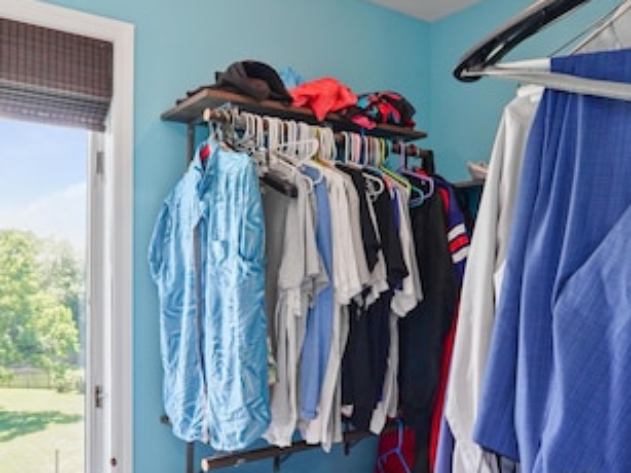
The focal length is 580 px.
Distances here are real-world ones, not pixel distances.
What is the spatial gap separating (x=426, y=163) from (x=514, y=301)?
1478 mm

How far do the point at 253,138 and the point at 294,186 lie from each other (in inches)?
9.3

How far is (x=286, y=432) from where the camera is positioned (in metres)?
1.62

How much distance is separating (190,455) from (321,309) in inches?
27.9

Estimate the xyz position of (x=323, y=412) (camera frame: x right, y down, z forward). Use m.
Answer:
(0.02, 0.51, 1.64)

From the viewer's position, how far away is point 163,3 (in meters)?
1.98

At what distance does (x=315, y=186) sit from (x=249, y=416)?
0.67 metres

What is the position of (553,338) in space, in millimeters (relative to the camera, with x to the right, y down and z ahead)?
(261, 117, 675)

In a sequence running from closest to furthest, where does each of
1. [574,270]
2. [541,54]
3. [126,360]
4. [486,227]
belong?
1. [574,270]
2. [486,227]
3. [126,360]
4. [541,54]

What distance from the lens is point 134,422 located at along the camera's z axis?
70.9 inches

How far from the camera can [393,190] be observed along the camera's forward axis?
6.03ft

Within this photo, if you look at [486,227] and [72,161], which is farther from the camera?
[72,161]

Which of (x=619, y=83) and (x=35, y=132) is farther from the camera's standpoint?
(x=35, y=132)

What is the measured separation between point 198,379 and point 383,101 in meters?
1.17

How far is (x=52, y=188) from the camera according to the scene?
70.8 inches

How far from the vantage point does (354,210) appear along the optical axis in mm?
1689

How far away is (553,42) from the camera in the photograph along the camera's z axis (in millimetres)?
2433

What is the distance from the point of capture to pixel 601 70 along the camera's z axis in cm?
77

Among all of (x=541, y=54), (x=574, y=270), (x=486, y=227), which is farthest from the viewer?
(x=541, y=54)

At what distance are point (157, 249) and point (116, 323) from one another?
0.89 feet

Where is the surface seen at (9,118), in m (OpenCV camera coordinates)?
(-0.93, -0.36, 1.69)

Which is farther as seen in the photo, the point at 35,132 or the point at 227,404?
the point at 35,132

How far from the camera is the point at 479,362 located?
2.76 ft
